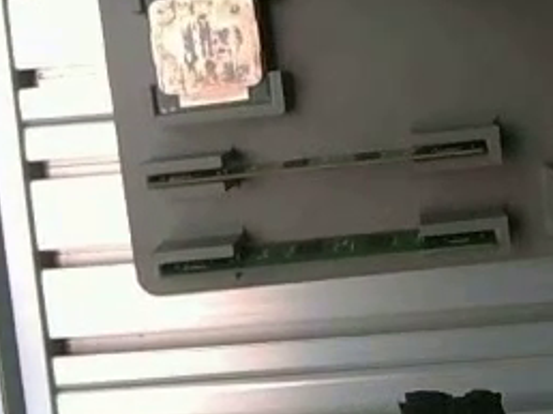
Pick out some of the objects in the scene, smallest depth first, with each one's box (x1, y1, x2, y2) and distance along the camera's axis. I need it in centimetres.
light gray plastic block: [409, 122, 504, 172]; 33.0 cm
light gray plastic block: [144, 152, 227, 197]; 33.4 cm

